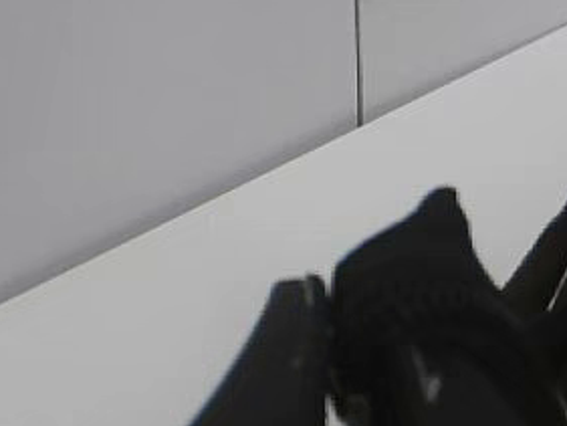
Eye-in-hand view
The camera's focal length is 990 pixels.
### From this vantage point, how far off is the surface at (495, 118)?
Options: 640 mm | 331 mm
640 mm

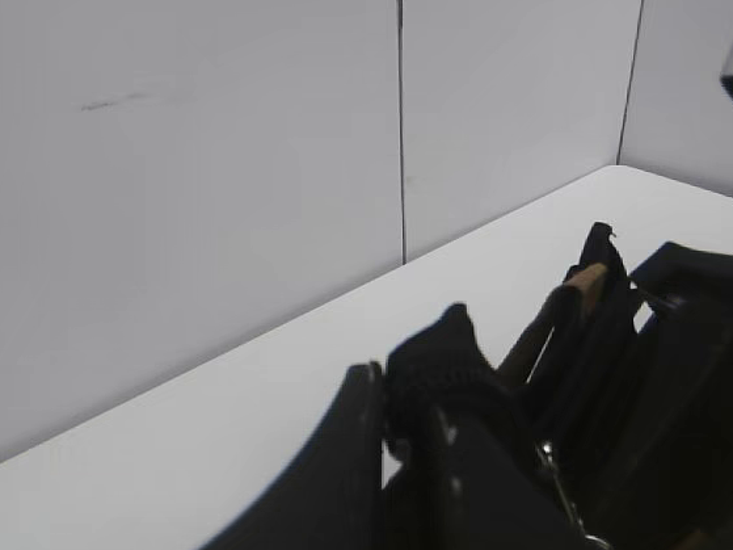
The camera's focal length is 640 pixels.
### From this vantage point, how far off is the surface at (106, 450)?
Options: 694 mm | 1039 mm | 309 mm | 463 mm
463 mm

